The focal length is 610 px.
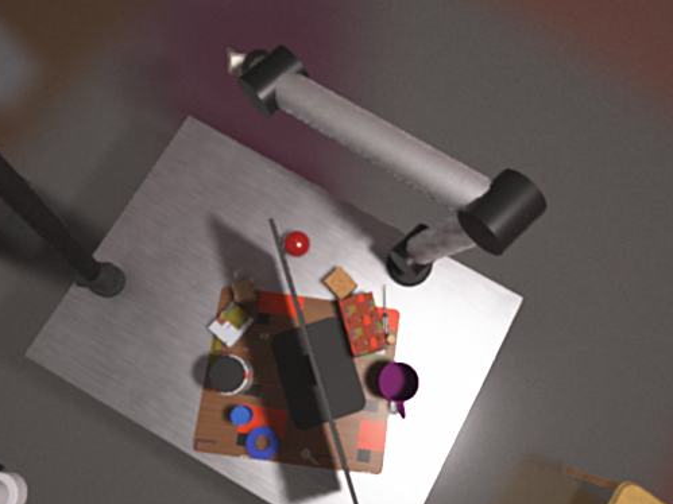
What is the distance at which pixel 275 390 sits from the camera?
1.375m

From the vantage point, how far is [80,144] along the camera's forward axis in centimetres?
239.6

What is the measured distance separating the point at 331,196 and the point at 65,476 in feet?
4.731

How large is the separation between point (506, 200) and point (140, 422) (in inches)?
38.18

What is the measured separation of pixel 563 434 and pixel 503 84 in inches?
54.56

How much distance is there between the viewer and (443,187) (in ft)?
2.746

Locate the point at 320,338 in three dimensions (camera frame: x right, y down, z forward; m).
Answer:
(-0.036, 0.198, 1.392)

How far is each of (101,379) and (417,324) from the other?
720 millimetres

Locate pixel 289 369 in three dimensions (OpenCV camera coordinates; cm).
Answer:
(-10.5, 26.4, 137.6)

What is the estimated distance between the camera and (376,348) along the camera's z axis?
4.379ft

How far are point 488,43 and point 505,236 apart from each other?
1977 millimetres

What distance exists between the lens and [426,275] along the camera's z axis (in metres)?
1.403

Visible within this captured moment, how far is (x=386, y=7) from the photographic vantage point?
2.553 metres

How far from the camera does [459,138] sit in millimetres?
2426

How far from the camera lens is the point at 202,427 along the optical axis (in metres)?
1.356

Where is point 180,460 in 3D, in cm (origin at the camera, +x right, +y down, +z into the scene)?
(-54.2, 72.2, 214.5)

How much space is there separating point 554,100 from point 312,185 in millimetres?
1449

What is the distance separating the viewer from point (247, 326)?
137.8 centimetres
